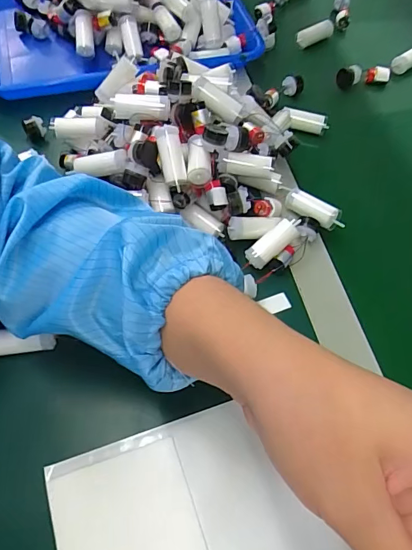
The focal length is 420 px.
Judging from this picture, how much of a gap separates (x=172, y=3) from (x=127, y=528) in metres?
0.546

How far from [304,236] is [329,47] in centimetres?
37.0

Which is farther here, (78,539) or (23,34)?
(23,34)

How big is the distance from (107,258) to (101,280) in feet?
0.045

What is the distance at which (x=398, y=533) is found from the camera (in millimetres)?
165

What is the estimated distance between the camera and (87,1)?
1.575 ft

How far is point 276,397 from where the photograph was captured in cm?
17.8

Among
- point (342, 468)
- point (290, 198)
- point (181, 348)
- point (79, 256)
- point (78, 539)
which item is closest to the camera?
point (342, 468)

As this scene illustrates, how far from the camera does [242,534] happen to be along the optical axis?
27.7 cm

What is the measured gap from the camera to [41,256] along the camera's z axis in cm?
25.6

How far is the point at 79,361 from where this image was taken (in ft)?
1.077

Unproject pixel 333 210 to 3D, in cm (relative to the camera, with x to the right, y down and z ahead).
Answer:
(11.8, -5.9, 38.9)

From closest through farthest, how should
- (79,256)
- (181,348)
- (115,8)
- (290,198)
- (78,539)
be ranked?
(181,348) < (79,256) < (78,539) < (290,198) < (115,8)

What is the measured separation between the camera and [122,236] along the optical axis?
0.220 m

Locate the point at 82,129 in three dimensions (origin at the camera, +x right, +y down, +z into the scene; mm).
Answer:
(-120, -143, 411)

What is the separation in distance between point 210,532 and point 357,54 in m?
0.641

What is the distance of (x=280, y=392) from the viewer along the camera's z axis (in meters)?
0.179

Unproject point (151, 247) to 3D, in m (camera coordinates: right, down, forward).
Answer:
(-0.029, -0.014, 0.222)

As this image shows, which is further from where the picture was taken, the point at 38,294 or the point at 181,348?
the point at 38,294

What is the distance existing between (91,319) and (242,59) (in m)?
0.396

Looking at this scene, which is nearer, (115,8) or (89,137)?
(89,137)

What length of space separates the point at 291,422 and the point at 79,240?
158mm

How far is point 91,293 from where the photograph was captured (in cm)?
24.1
